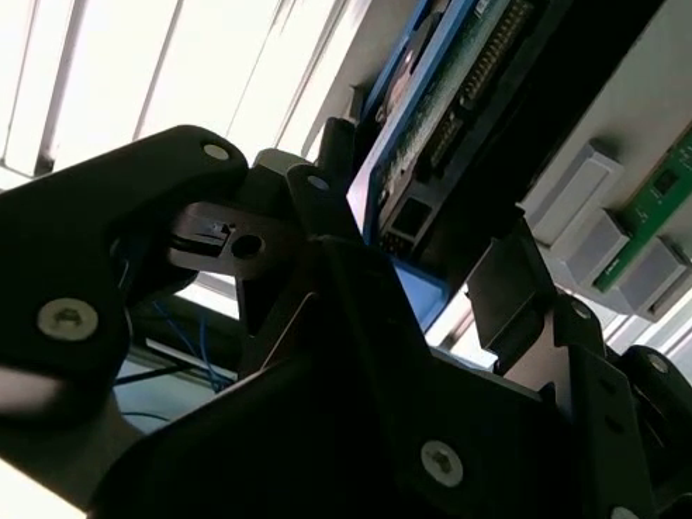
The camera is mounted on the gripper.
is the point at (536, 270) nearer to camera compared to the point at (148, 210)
No.

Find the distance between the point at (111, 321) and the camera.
Approx. 68 millimeters.

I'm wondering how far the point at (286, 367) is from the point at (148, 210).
Approx. 33 millimeters.

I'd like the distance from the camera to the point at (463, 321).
Approx. 323 millimeters.

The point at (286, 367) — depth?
Approx. 79 millimeters.

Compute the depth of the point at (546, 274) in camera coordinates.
Approx. 129 millimeters.

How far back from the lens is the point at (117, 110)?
Approx. 265 millimeters.

